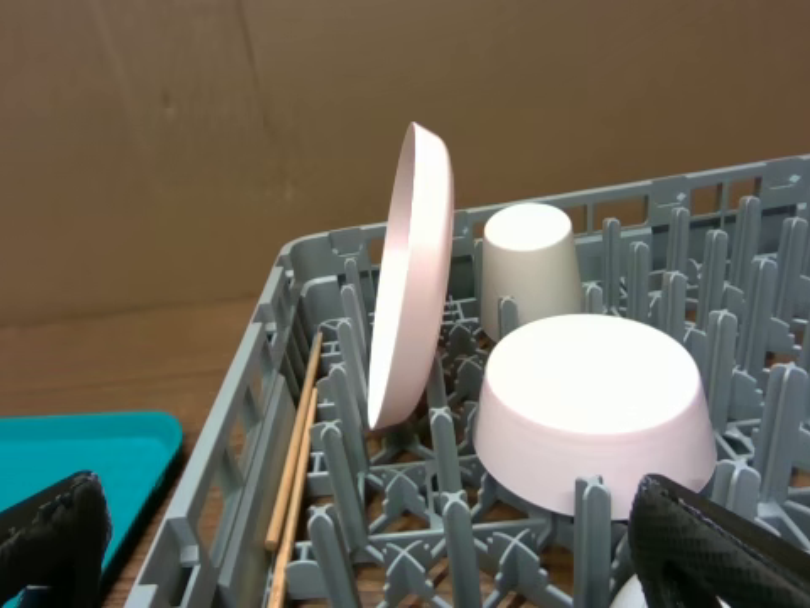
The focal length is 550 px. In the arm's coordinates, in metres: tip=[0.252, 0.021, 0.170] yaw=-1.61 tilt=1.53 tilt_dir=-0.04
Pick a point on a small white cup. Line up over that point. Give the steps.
Small white cup: pixel (530, 255)
Where the gripper would land: below the image
Gap right in the image ≈ 0.092 m
Gap up in the image ≈ 0.257 m
Image right, in the arm's axes = (cos(yaw), sin(yaw)) = (cos(-1.61), sin(-1.61)) = (-0.039, -0.999)
Image up, in the arm's axes = (-sin(yaw), cos(yaw)) = (0.999, -0.039)
Move = gap right * image right + gap up * image up = 0.092 * (-0.039, -0.999) + 0.257 * (0.999, -0.039) = (0.253, -0.102) m
New position = tip + move = (0.252, 0.021) + (0.253, -0.102) = (0.505, -0.081) m
Length of the move = sqrt(0.253^2 + (-0.102)^2) = 0.273 m
Lined up to begin with (within 0.02 m)? 0.273 >= 0.02, so no
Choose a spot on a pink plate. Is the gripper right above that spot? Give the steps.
Pink plate: pixel (410, 298)
Where the gripper would land: below the image
Gap right in the image ≈ 0.013 m
Gap up in the image ≈ 0.160 m
Image right, in the arm's axes = (cos(yaw), sin(yaw)) = (cos(-1.61), sin(-1.61)) = (-0.039, -0.999)
Image up, in the arm's axes = (-sin(yaw), cos(yaw)) = (0.999, -0.039)
Move = gap right * image right + gap up * image up = 0.013 * (-0.039, -0.999) + 0.160 * (0.999, -0.039) = (0.159, -0.019) m
New position = tip + move = (0.252, 0.021) + (0.159, -0.019) = (0.411, 0.002) m
Length of the move = sqrt(0.159^2 + (-0.019)^2) = 0.160 m
Lined up (within 0.02 m)? 0.160 >= 0.02, so no
